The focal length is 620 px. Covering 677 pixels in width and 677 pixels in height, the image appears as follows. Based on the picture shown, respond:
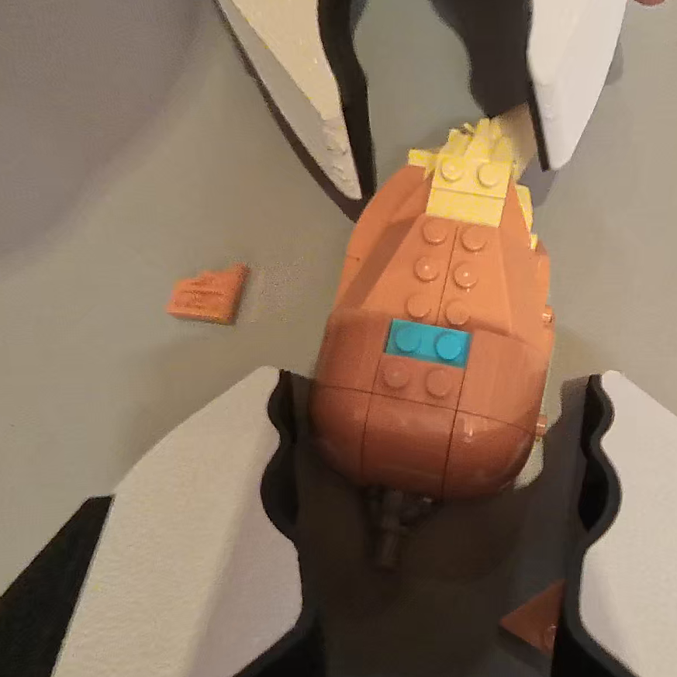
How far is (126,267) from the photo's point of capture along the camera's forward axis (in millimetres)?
176

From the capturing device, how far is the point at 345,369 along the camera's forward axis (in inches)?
4.78

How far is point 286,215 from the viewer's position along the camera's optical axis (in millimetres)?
170

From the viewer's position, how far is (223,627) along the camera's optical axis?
7.1 centimetres

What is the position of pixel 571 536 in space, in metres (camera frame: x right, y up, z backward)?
(0.054, -0.045, -0.130)

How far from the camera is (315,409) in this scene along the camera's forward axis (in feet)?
0.408

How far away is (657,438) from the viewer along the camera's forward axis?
9.6 cm

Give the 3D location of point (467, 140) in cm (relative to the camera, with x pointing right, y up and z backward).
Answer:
(3.0, 4.2, -14.1)

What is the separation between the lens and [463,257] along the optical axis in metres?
0.127

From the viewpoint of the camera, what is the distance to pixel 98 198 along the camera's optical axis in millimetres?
183

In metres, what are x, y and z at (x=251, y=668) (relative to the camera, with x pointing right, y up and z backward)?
(-0.009, -0.036, -0.066)

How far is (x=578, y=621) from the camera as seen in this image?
0.066 metres
